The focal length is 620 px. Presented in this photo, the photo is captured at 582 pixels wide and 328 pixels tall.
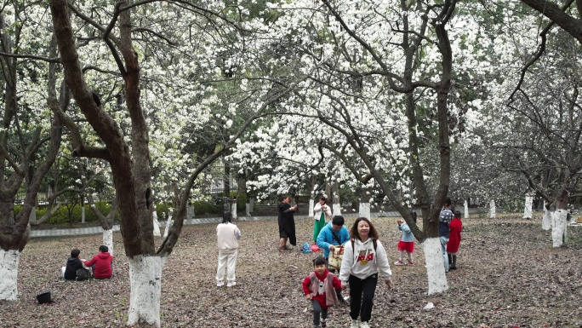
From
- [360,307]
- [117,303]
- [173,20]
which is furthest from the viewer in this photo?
[117,303]

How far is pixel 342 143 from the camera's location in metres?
18.4

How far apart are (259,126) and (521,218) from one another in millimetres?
16941

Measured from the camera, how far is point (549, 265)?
14.3 meters

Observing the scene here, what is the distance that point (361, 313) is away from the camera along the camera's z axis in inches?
315

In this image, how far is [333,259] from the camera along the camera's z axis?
1027 cm

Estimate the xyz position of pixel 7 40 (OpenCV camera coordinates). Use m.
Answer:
(-5.84, -2.54, 12.66)

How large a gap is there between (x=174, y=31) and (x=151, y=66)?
617cm

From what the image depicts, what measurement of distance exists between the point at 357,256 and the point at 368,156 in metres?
8.86

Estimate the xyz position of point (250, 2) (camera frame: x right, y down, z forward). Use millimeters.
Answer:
(-1062, -4226, 16172)

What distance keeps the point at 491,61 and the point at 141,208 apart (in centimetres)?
1238

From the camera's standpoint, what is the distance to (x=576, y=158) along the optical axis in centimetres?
1686

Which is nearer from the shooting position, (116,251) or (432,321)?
(432,321)

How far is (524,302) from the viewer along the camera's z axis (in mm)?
9734

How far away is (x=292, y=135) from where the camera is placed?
52.5 feet

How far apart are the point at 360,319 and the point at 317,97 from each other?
7022mm

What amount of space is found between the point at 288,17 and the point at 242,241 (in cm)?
971

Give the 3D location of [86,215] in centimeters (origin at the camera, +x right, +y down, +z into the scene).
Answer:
(-1185, 300, 3562)

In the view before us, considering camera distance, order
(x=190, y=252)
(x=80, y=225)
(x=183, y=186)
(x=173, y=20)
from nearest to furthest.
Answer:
(x=173, y=20)
(x=190, y=252)
(x=183, y=186)
(x=80, y=225)

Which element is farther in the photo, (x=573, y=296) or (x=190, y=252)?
(x=190, y=252)

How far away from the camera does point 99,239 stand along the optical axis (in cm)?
2683

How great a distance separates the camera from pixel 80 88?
22.2 ft

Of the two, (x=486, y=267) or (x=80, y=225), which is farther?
(x=80, y=225)
